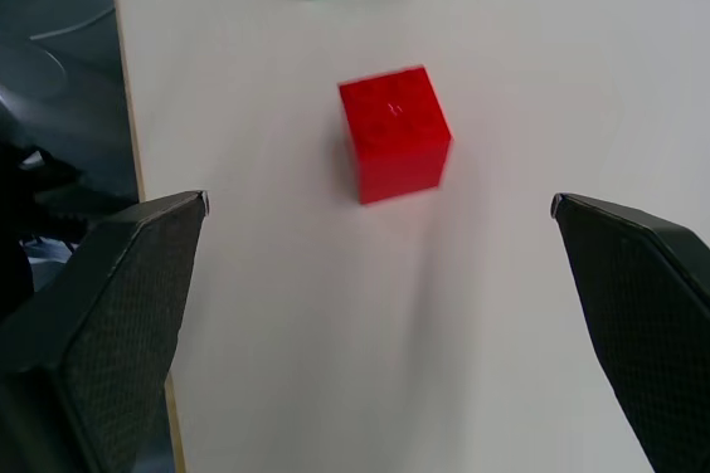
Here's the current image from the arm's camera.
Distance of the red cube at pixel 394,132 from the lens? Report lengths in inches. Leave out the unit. 6.0
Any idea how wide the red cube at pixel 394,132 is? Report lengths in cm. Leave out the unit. 3.0
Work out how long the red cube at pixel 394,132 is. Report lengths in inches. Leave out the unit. 1.7
